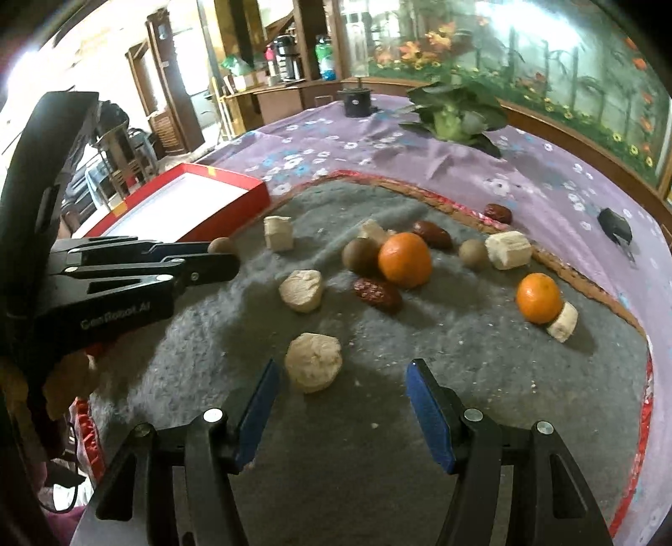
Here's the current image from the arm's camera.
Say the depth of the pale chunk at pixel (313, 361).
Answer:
Maybe 4.8 inches.
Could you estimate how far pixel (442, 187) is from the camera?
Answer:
The depth is 9.3 inches.
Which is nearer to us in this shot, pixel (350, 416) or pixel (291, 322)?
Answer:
Pixel (350, 416) sits closer.
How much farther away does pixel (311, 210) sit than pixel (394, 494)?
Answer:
5.1 inches, approximately.
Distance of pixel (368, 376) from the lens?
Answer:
Roughly 5.3 inches from the viewpoint.
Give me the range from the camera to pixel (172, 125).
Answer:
Roughly 97.8 inches.
